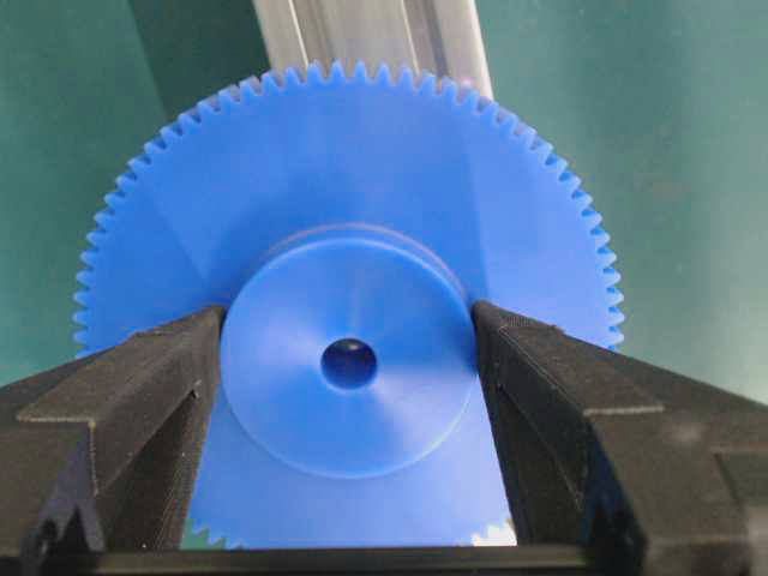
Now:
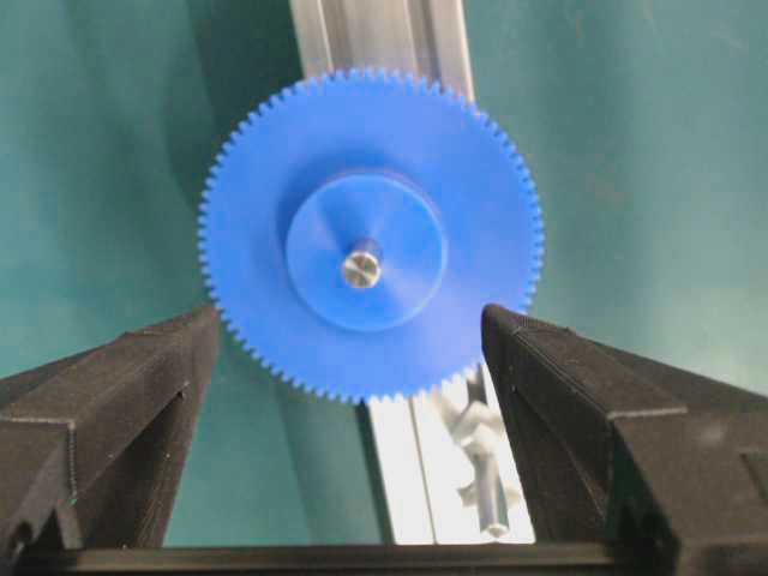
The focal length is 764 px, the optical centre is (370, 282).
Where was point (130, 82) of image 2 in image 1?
[60, 91]
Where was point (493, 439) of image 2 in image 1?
hidden
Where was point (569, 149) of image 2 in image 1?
[611, 138]
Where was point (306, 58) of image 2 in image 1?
[270, 47]
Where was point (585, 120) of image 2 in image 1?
[629, 101]
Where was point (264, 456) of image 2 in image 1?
hidden
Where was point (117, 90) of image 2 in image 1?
[45, 102]
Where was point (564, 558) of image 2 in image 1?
on the gripper
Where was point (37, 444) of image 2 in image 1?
on the gripper
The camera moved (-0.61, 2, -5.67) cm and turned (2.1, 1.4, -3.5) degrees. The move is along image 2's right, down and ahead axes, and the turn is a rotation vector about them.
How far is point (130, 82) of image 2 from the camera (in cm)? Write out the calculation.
In image 1: (60, 91)
Lens distortion: small
Corrected for the turn = (60, 91) rotated by (-2.1, -1.4, 3.5) degrees = (52, 100)
Disparity in x = 52 − 130 = -78 px
Pixels from centre = 52 − 370 = -318 px
Depth = (focal length × move right − pixels from centre × move ahead) ÷ disparity = (764 × (-0.61) − (-318) × (-5.67)) ÷ (-78) = (-466.04 − 1803.06) ÷ (-78) = -2269.1 ÷ (-78) = 29.1 cm
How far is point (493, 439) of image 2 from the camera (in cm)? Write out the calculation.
In image 1: hidden, so can't triangulate
Depth ≈ 29.4 cm
